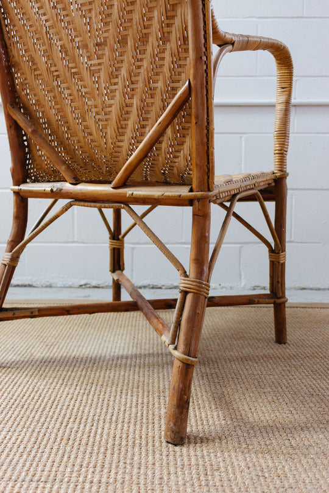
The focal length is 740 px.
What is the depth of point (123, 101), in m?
1.293
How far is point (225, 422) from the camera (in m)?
1.278
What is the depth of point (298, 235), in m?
2.131
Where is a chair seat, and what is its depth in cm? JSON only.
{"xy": [148, 191], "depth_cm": 126.8}
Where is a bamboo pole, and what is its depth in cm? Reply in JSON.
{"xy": [279, 266], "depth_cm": 160.7}
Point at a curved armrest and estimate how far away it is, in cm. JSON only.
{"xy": [281, 83], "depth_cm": 162.8}
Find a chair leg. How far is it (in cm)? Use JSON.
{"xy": [188, 328], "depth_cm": 122.9}
